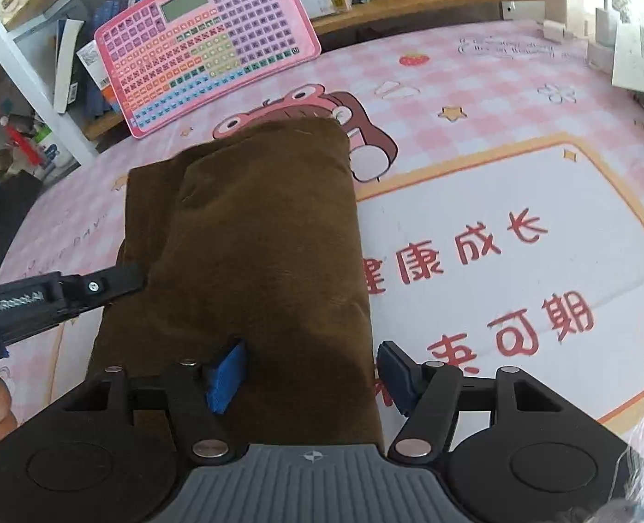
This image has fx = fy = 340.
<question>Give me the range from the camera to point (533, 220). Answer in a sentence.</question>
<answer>It's roughly 188 mm from the lens.</answer>
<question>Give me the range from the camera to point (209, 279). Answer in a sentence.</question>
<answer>It's roughly 152 mm from the lens.</answer>
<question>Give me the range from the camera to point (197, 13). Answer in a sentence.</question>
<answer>It's roughly 382 mm from the lens.</answer>
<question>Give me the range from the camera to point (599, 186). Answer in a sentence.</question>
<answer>It's roughly 184 mm from the lens.</answer>
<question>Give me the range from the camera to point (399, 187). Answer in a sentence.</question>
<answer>It's roughly 237 mm from the lens.</answer>
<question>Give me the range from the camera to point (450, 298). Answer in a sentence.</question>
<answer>It's roughly 178 mm from the lens.</answer>
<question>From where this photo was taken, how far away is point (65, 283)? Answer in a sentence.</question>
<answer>It's about 139 mm away.</answer>
